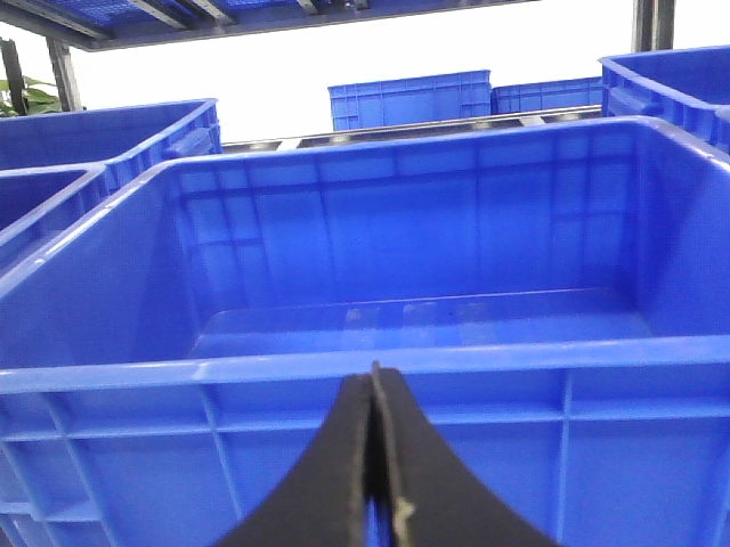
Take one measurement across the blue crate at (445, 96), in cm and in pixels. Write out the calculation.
Real span ≈ 39.5 cm
Edges: (332, 109), (489, 92)
Apparent span = √((489 - 332)² + (109 - 92)²) = 158 px
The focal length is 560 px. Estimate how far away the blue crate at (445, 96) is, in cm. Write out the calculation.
Distance from the camera = focal length · real span / apparent span = 560 · 39.5 / 158 = 140.0 cm
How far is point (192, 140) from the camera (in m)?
0.683
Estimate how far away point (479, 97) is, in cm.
138.1
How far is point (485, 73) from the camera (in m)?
1.367
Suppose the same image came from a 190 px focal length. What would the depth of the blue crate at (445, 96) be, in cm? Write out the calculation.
Distance from the camera = focal length · real span / apparent span = 190 · 39.5 / 158 = 47.5 cm
